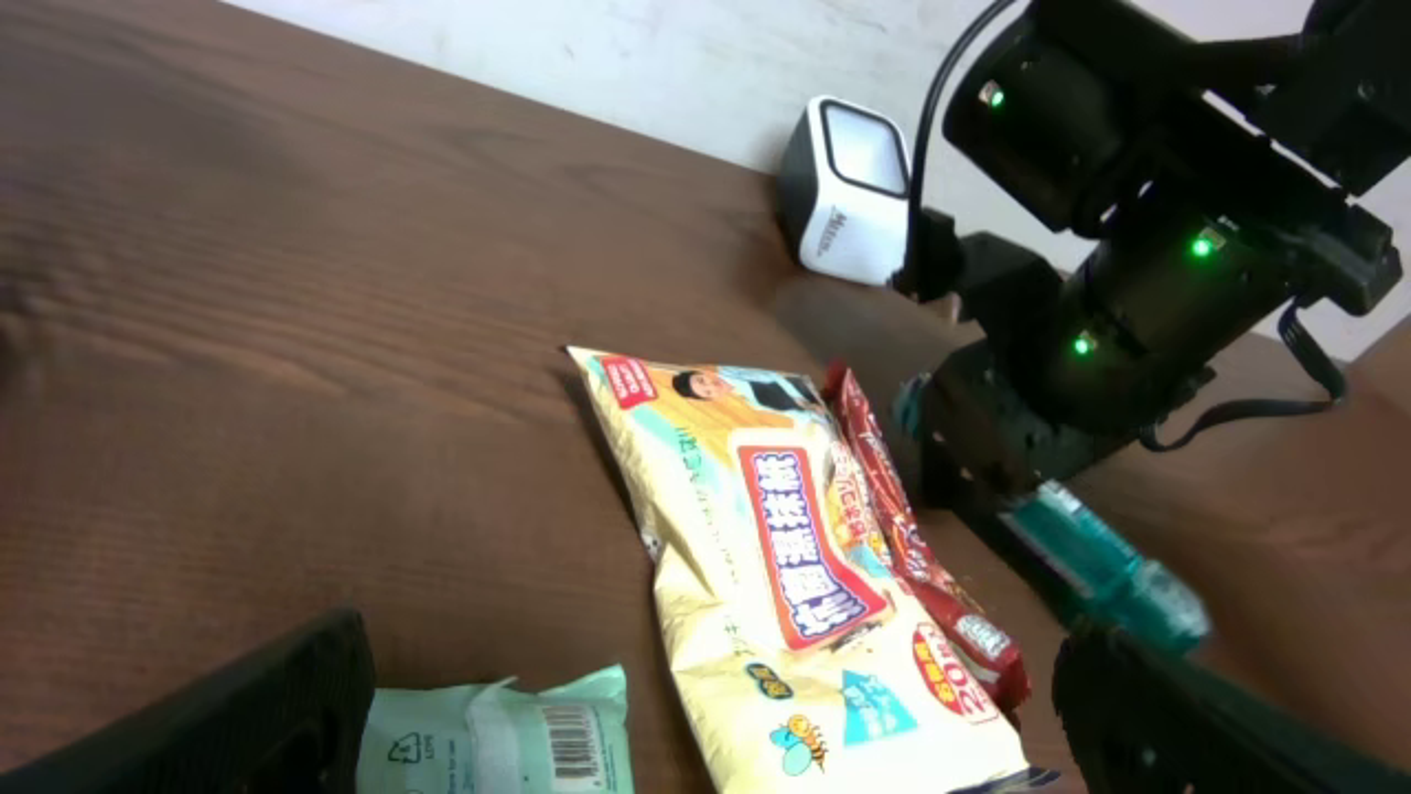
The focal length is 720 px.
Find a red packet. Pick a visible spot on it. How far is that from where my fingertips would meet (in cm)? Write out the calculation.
Where the fingertips would meet: pixel (703, 651), depth ≈ 9.5 cm
Red packet: pixel (982, 642), depth ≈ 27.8 cm
Ahead = object depth - fingertip depth = 27.8 - 9.5 = 18.3 cm
Right of the fingertips ≈ 10.7 cm
Down from the fingertips ≈ 6.2 cm
Total distance = √(ahead² + right² + down²) = √(18.3² + 10.7² + 6.2²) = 22.1 cm
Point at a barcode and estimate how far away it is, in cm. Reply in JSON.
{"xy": [576, 750], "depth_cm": 20.2}
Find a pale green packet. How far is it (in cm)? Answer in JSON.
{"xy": [481, 739], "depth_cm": 19.2}
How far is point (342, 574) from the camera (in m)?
0.234
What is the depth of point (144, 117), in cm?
35.6
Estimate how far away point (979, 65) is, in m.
0.243
